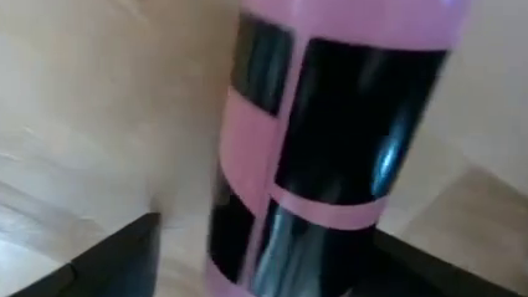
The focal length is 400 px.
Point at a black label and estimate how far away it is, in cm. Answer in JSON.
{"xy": [334, 148], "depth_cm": 6.0}
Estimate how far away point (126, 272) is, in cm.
7.6
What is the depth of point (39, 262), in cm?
12.1
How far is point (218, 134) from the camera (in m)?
0.095
